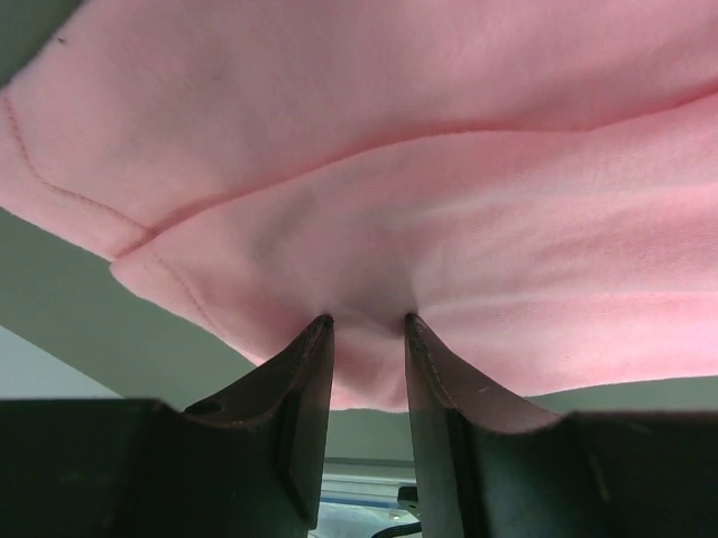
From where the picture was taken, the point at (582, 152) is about 9 centimetres away.
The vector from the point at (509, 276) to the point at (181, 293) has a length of 11 centimetres.
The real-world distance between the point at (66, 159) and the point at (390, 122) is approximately 8 centimetres.
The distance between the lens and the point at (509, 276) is 12 centimetres.
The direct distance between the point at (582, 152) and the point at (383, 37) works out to 5 centimetres.
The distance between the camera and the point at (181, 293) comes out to 15 centimetres.
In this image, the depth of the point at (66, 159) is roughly 11 centimetres.
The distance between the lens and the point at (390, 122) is 10 centimetres.
